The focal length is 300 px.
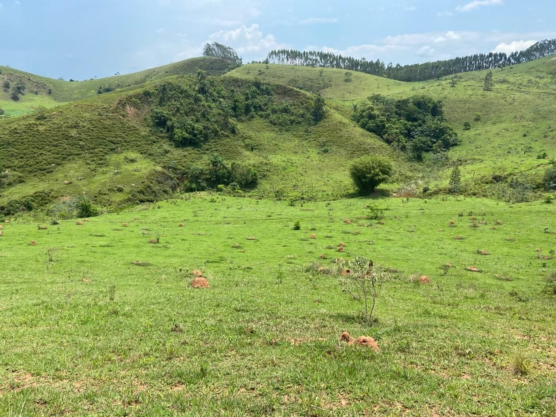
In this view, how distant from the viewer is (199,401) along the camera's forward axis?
6.96m

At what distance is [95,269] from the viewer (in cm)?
2194

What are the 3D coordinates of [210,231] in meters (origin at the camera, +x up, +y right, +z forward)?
(-3.06, -9.00, 40.16)

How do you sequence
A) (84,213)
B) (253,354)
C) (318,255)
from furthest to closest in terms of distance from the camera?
(84,213) > (318,255) > (253,354)

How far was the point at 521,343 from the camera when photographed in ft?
35.1

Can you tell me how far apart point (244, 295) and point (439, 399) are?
1081 centimetres

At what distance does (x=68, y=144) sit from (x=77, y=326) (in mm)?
82488

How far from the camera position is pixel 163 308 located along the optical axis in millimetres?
13648

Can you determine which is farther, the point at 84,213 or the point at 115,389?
the point at 84,213

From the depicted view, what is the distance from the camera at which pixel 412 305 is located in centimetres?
1578

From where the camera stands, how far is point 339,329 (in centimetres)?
1180

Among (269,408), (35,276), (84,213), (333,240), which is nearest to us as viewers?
(269,408)

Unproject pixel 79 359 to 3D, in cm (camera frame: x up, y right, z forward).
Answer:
(-445, -588, 886)

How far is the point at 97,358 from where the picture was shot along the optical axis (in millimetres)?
8906

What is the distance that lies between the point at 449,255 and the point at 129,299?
28022mm

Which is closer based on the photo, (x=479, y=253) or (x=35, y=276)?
(x=35, y=276)

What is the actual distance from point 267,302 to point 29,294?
12.0m

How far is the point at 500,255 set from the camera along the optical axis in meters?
28.7

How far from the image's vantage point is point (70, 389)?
291 inches

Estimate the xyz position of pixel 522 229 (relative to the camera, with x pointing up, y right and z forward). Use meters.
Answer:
(-2.56, 30.30, 37.12)

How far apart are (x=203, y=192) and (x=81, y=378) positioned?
67945mm

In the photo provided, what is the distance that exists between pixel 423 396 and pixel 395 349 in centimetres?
285

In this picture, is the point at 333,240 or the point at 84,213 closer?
the point at 333,240
